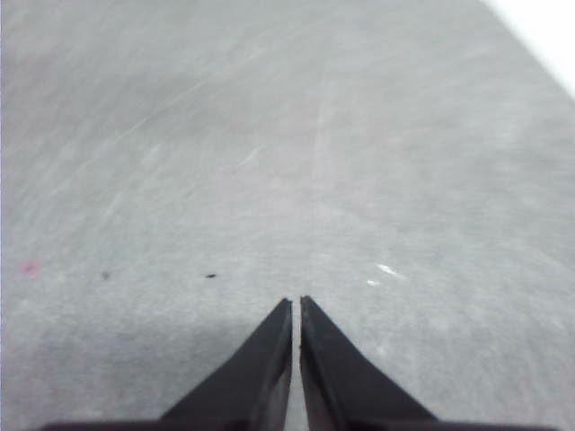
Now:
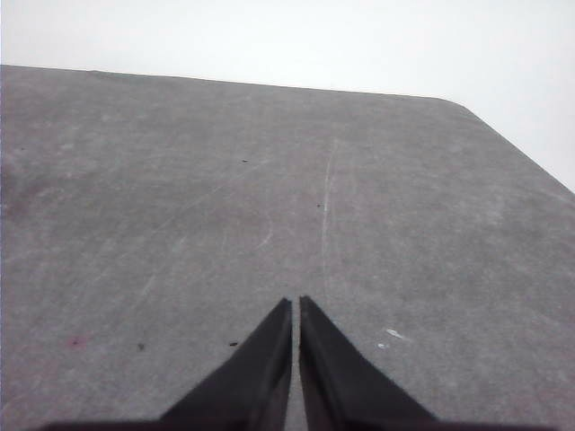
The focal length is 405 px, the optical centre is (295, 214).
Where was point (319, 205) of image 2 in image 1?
[313, 115]
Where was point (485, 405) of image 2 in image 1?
[474, 351]
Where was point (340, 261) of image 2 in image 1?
[334, 184]
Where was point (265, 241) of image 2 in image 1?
[250, 156]
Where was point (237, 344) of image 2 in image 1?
[215, 276]
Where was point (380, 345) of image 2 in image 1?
[370, 281]
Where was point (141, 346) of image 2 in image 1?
[105, 274]
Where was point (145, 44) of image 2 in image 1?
out of view
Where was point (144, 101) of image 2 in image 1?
out of view
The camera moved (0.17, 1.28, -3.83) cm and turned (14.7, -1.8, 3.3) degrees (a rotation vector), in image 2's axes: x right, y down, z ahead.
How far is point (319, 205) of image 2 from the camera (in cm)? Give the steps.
In image 1: (313, 115)
Lens distortion: small
Without the rotation = (313, 115) rotated by (-14.7, 1.8, -3.3) degrees = (323, 219)
Parallax in y = 219 − 205 = 14 px
Pixels from centre = 219 − 214 = 5 px
Depth = (focal length × move down − pixels from centre × move ahead) / parallax = (405 × 1.28 − 5 × (-3.83)) / 14 = (518.4 − (-19.15)) / 14 = 537.55 / 14 = 38.4 cm
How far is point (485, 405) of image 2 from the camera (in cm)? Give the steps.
In image 1: (474, 351)
Lens distortion: small
Without the rotation = (474, 351) rotated by (-14.7, 1.8, -3.3) degrees = (526, 471)
Parallax in y = 471 − 405 = 66 px
Pixels from centre = 471 − 214 = 257 px
Depth = (focal length × move down − pixels from centre × move ahead) / parallax = (405 × 1.28 − 257 × (-3.83)) / 66 = (518.4 − (-984.31)) / 66 = 1502.71 / 66 = 22.8 cm
